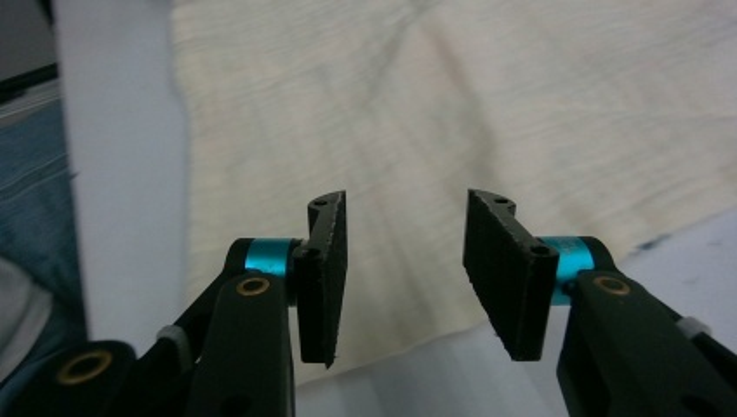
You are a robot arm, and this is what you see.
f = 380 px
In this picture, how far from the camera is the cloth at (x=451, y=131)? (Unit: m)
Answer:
approximately 0.172m
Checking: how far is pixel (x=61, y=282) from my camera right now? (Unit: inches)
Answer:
approximately 12.0in
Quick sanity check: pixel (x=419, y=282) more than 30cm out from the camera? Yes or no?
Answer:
no
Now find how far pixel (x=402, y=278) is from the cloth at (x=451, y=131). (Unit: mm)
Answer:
approximately 73mm
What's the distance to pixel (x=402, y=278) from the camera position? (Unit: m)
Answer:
approximately 0.142m
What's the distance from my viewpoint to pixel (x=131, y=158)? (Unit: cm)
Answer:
approximately 18.8cm
